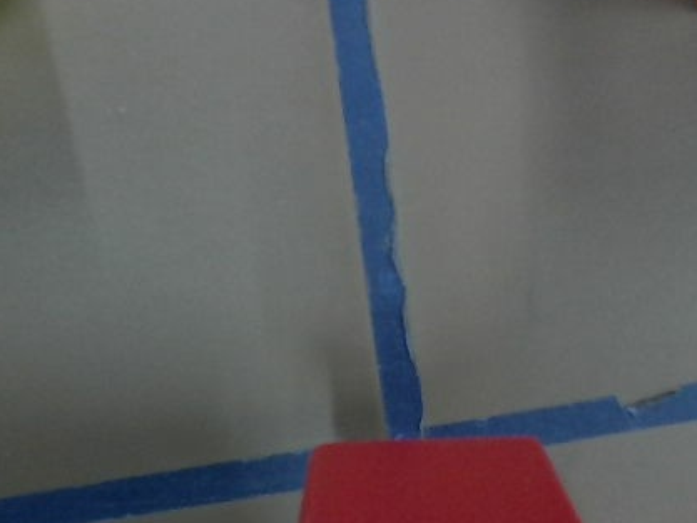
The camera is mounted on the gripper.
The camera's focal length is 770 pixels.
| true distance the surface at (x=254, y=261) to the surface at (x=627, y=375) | 0.10 metres |
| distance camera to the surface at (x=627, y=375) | 0.19 metres |
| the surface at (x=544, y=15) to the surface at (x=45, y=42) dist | 0.11 metres |
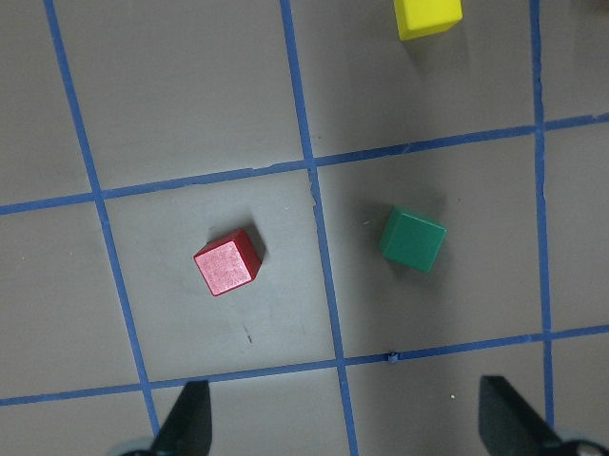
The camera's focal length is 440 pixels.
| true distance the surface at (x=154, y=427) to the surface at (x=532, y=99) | 0.58 metres |
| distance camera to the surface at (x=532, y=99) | 0.45 metres |
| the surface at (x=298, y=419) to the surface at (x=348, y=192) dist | 0.29 metres |
